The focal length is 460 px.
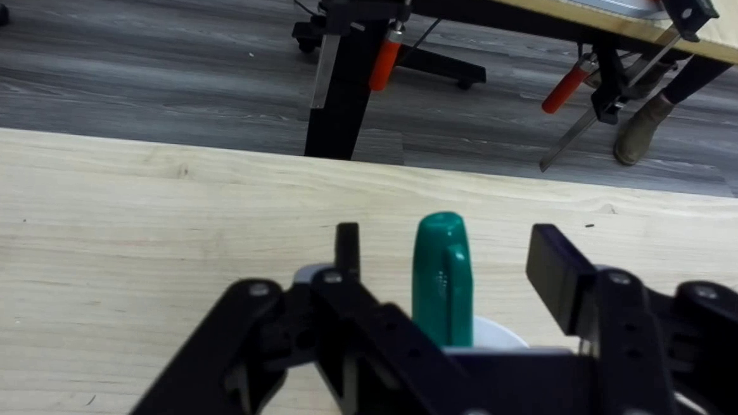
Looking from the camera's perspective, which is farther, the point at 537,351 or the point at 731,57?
the point at 731,57

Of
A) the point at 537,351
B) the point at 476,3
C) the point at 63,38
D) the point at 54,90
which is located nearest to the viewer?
the point at 537,351

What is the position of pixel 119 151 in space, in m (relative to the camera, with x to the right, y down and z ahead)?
(-0.145, -0.033, 0.268)

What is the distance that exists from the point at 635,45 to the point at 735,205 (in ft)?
0.736

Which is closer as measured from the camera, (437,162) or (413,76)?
(437,162)

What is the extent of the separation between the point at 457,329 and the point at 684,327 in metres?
0.063

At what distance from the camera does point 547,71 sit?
178.2cm

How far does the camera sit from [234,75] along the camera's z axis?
1458 millimetres

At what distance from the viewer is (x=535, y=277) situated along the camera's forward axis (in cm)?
16.2

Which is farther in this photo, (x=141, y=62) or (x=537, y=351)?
(x=141, y=62)

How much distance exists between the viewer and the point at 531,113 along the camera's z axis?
1.651 m

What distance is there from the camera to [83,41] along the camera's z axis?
4.603 ft

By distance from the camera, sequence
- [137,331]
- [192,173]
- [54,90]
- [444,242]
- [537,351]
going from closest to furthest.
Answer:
[537,351], [444,242], [137,331], [192,173], [54,90]

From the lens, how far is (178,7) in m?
1.558

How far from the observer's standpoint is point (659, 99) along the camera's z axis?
1.594 metres

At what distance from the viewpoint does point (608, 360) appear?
84 millimetres

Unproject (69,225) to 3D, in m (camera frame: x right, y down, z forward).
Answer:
(-0.157, 0.009, 0.241)

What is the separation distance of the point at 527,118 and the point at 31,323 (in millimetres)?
1632

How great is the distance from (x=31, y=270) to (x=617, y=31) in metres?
0.534

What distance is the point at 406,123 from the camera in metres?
1.509

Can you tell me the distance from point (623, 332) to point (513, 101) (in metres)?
1.687

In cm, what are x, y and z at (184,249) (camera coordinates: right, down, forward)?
(-9.9, 2.2, 24.8)

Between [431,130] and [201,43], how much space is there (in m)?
0.797
